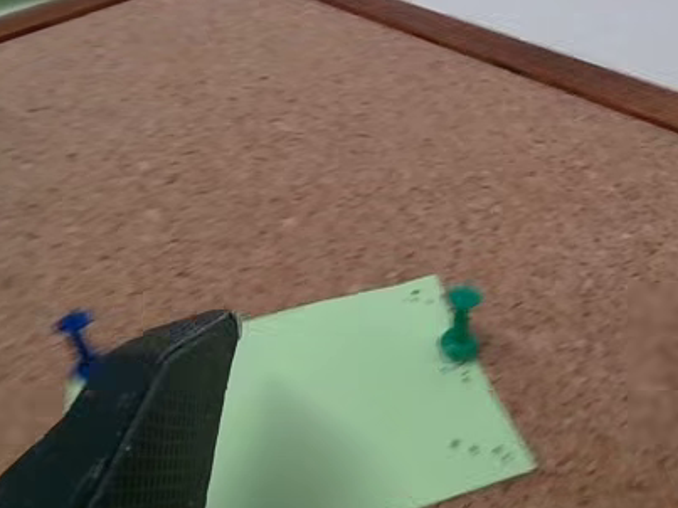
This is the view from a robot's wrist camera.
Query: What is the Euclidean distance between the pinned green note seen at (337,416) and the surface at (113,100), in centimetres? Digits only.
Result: 15.1
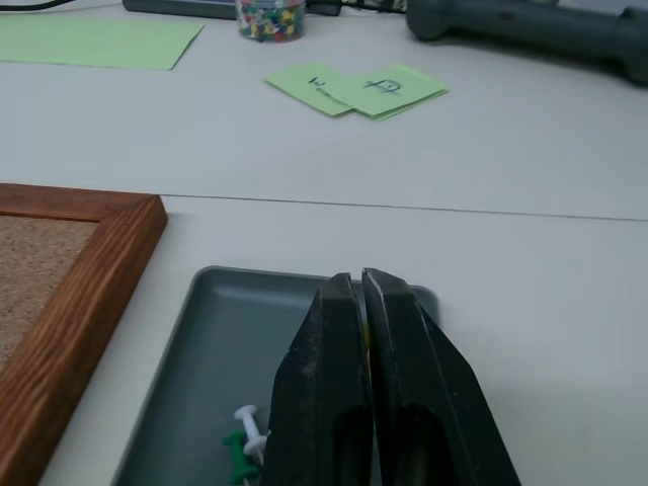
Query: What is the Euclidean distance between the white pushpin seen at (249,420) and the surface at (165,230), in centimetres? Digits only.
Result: 10.1
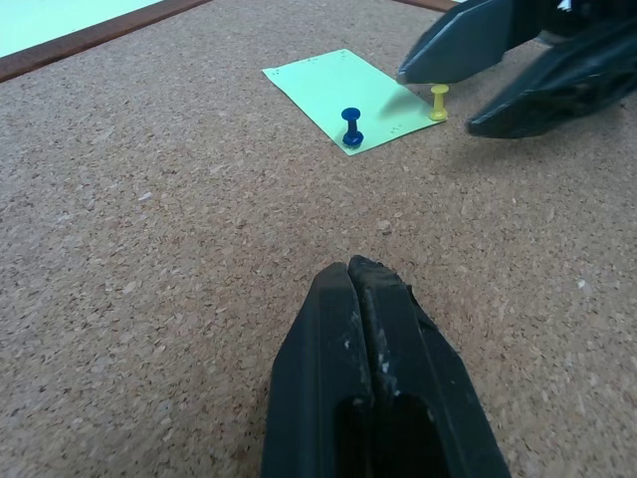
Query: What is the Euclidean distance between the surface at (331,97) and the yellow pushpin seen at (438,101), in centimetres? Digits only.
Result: 4.6
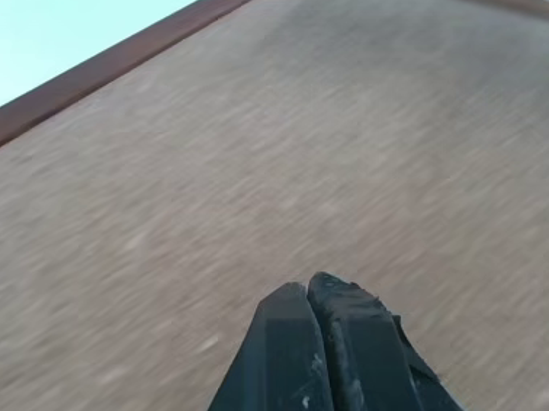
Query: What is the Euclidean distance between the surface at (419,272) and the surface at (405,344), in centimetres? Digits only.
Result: 7.8
